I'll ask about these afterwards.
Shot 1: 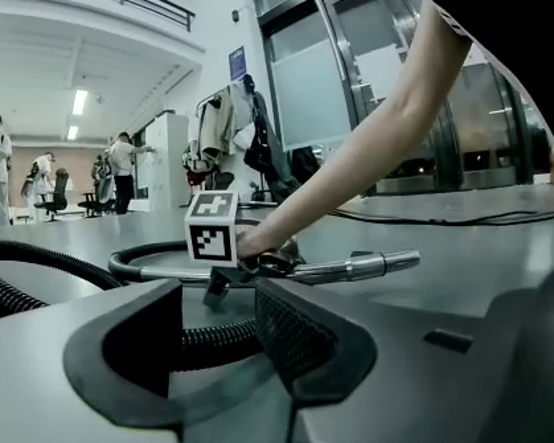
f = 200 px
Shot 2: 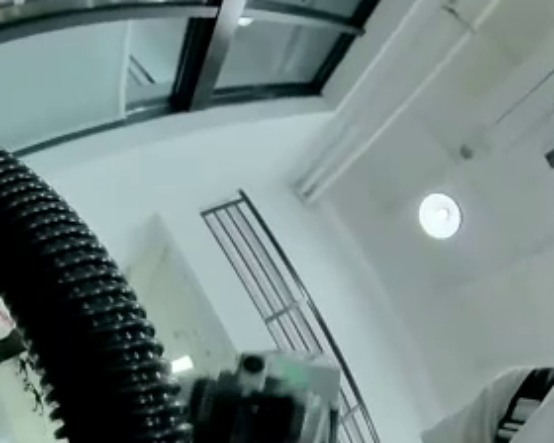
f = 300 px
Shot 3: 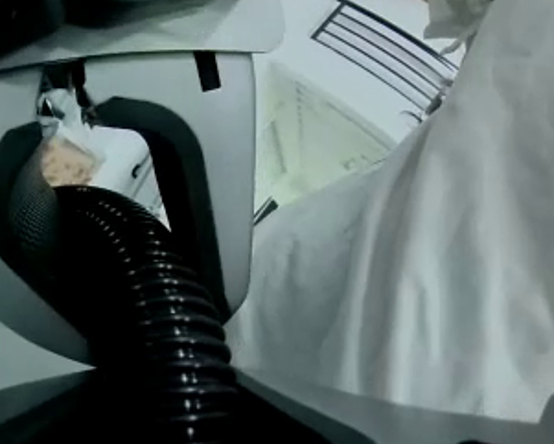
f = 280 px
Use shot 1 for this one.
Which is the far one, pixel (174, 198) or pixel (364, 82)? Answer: pixel (174, 198)
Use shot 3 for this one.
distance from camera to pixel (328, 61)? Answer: 306 centimetres
